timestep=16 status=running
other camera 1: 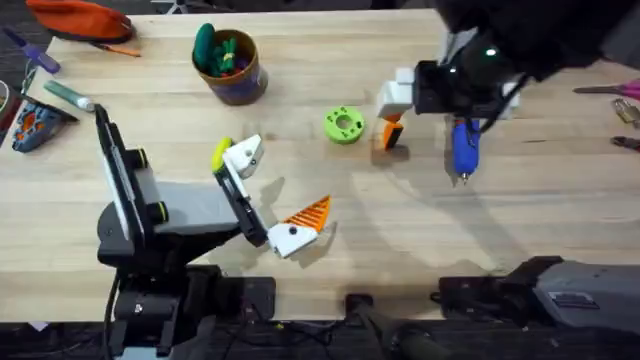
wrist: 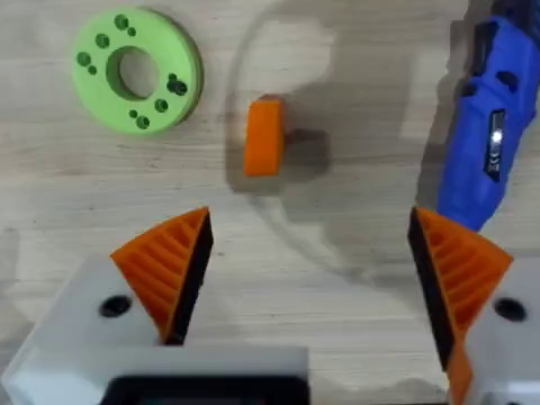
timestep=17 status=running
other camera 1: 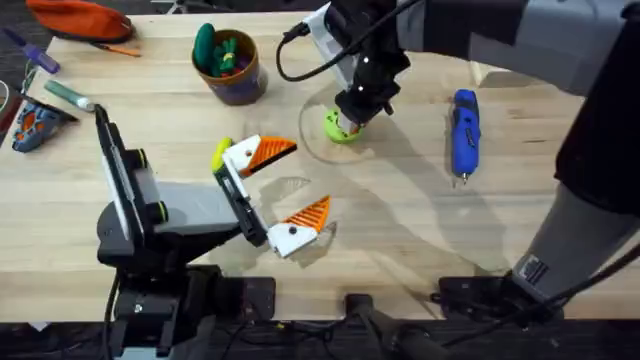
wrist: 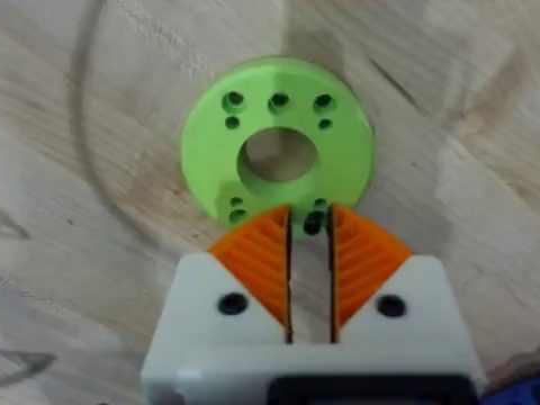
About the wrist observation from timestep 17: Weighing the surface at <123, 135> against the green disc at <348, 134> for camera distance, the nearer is the green disc at <348, 134>.
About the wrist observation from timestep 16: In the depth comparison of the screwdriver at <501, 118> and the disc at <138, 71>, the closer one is the screwdriver.
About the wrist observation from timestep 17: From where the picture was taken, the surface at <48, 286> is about 257 millimeters away.
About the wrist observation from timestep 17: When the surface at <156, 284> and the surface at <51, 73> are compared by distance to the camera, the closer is the surface at <51, 73>.
